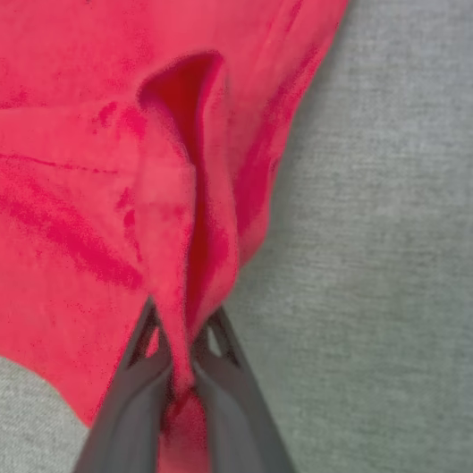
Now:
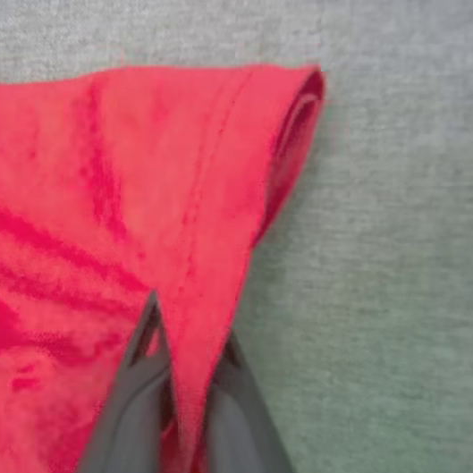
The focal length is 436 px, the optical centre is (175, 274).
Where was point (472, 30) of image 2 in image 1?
[426, 120]
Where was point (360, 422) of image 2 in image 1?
[324, 452]
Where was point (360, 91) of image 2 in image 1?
[331, 166]
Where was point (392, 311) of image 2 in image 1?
[353, 356]
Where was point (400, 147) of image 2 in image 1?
[363, 215]
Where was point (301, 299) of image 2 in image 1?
[276, 341]
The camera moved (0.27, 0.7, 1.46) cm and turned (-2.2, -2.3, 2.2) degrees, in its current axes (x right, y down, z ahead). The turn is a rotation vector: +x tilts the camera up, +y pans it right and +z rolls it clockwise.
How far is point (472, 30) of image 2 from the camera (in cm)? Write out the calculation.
In image 1: (426, 120)
Lens distortion: too large to triangulate
Depth ≈ 9.6 cm
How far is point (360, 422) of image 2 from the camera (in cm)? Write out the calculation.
In image 1: (324, 452)
Lens distortion: small
Corrected for the turn = (324, 452) rotated by (2.2, 2.3, -2.2) degrees = (348, 429)
Disparity in x = 348 - 360 = -12 px
Pixels from centre = 348 - 175 = 173 px
Depth = (focal length * move right - pixels from centre * move ahead) / disparity = (436 * 0.27 - 173 * 1.46) / (-12) = (117.72 - 252.58) / (-12) = -134.86 / (-12) = 11.2 cm
